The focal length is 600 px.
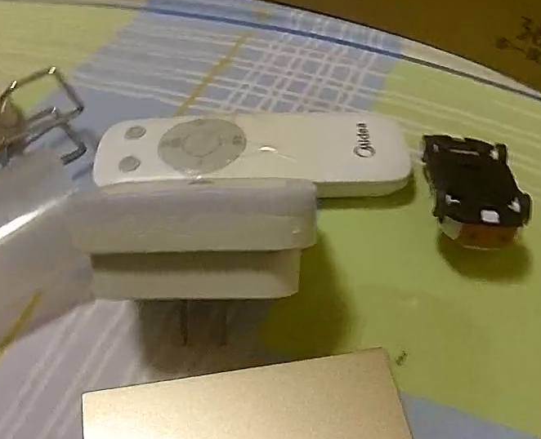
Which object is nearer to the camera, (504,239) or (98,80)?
(504,239)

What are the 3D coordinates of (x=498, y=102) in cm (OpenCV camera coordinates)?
(10.3, -5.6, 26.3)

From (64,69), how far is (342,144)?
0.15 meters

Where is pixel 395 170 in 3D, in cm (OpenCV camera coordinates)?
(4.4, -1.8, 21.2)

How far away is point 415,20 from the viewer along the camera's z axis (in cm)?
28.2

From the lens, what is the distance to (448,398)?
0.545ft

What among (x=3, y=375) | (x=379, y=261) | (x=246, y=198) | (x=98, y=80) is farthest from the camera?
(x=98, y=80)

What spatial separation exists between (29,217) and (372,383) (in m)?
0.12

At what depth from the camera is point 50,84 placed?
27.9 centimetres

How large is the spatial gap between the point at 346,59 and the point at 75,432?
8.06 inches

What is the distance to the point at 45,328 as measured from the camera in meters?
0.18

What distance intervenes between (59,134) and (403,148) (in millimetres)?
143

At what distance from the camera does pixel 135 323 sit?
18.5 cm

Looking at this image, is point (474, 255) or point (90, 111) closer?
point (474, 255)

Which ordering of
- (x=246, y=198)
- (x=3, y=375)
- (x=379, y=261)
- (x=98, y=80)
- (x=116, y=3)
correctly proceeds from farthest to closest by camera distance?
1. (x=116, y=3)
2. (x=98, y=80)
3. (x=379, y=261)
4. (x=3, y=375)
5. (x=246, y=198)

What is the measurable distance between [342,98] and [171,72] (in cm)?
8.0

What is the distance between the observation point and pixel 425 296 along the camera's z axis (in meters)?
0.19

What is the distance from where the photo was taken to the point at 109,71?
0.28 metres

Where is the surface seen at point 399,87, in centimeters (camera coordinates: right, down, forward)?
(5.7, -6.1, 26.8)

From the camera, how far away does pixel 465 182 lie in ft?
0.65

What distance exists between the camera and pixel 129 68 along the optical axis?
0.932 ft

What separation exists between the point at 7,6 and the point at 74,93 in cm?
12.7

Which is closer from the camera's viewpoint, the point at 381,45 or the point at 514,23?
the point at 514,23
